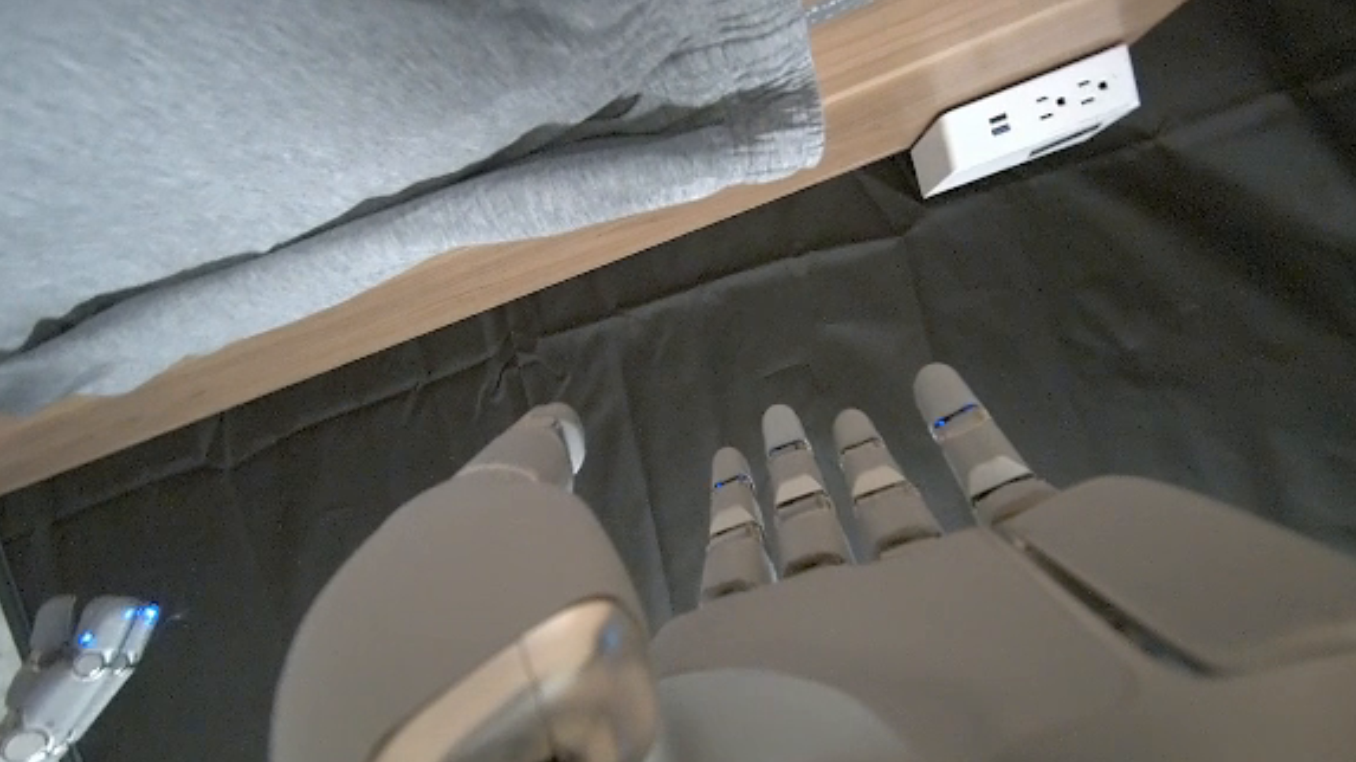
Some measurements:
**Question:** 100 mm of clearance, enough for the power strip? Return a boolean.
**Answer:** true

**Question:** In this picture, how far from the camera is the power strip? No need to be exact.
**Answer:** 414 mm

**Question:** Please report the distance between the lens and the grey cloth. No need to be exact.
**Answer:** 167 mm

